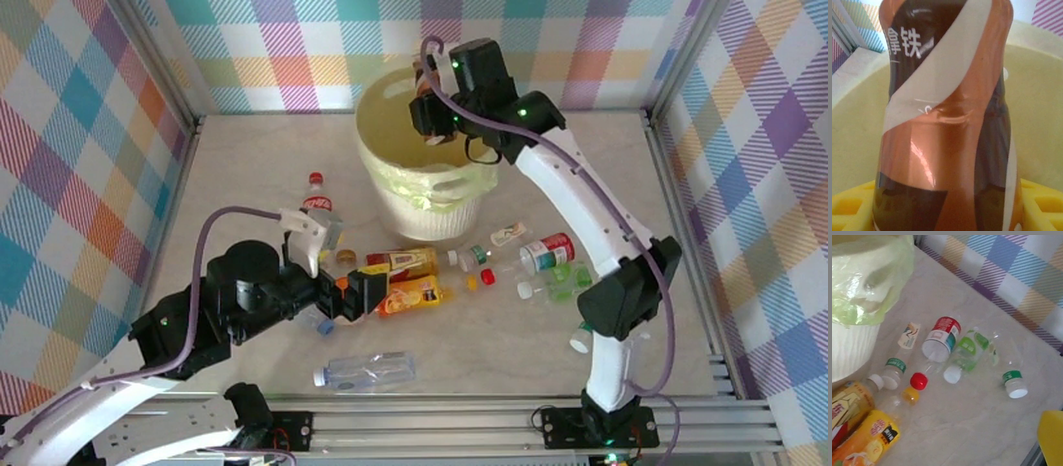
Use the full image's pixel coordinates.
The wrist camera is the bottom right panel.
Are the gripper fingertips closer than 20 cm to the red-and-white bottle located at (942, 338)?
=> no
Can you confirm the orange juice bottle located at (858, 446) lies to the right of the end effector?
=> no
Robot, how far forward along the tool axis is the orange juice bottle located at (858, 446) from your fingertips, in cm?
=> 17 cm
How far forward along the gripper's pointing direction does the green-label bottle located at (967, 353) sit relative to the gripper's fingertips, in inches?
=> 15 in
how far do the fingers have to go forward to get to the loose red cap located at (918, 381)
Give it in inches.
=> 12 in
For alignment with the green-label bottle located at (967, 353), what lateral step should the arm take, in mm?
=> 115 mm to the right
